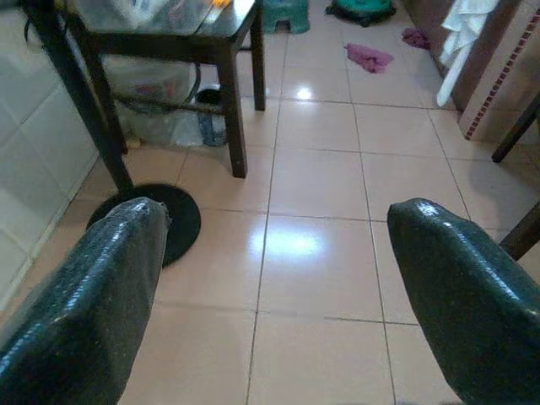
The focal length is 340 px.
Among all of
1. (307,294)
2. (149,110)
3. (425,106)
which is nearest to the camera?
(307,294)

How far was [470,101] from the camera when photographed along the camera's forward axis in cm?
113.2

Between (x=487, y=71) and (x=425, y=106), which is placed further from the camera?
(x=425, y=106)

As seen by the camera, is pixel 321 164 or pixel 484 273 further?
pixel 321 164

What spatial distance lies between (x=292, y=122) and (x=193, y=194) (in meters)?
0.443

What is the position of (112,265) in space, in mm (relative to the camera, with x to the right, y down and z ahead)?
(-31, 13, 67)

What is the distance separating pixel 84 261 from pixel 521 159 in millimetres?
1306

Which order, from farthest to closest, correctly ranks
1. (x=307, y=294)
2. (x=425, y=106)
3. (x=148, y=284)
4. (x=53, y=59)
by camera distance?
(x=425, y=106) → (x=307, y=294) → (x=53, y=59) → (x=148, y=284)

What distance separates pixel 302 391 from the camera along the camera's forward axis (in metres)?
0.673

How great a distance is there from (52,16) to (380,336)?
0.829 meters

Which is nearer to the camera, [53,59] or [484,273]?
[484,273]

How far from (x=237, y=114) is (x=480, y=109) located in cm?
77.0

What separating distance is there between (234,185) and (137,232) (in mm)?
936

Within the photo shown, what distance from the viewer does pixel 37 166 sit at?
82.2cm

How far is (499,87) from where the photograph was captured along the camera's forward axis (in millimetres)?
1004

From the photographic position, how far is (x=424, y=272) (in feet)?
0.271

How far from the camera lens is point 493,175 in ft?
3.397

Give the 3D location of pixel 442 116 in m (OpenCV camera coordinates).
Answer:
(0.605, -0.294, 1.226)

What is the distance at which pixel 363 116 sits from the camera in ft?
4.021

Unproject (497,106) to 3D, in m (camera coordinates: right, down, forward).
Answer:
(0.682, -0.279, 1.046)

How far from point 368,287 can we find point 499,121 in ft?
2.343

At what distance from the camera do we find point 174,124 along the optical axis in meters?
1.044

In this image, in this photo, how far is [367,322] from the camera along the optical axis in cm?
76.0
